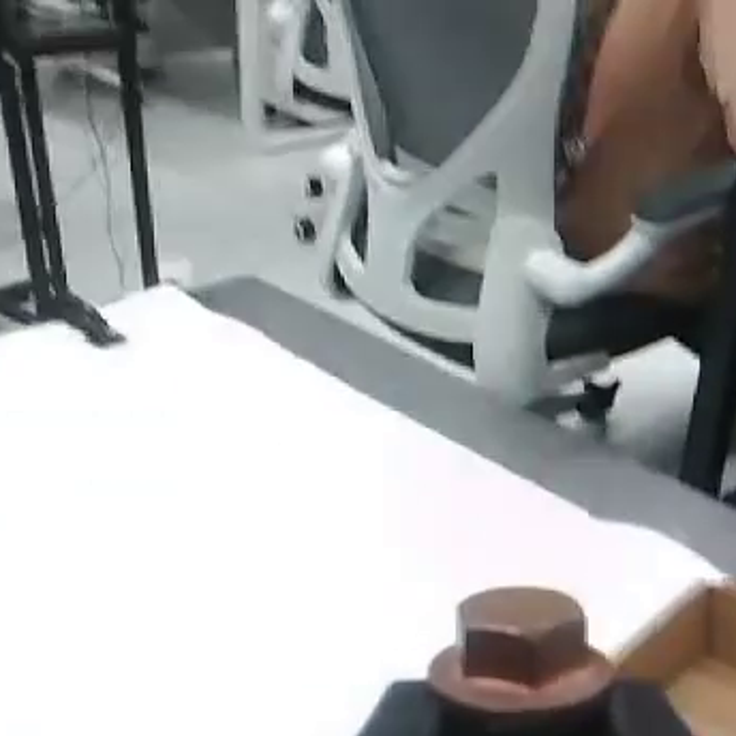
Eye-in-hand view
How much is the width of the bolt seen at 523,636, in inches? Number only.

0.5

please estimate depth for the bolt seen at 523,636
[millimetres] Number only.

108

